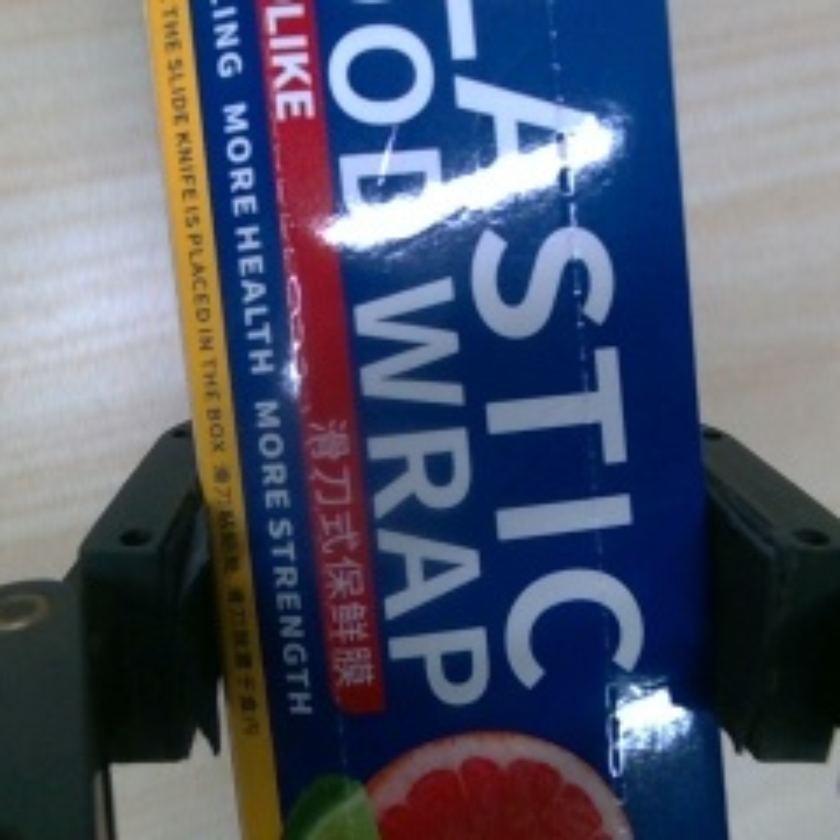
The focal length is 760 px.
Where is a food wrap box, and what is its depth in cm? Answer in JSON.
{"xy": [421, 145], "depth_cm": 7.6}
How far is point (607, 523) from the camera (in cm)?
8.0
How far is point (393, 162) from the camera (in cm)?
7.6
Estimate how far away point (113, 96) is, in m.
0.119
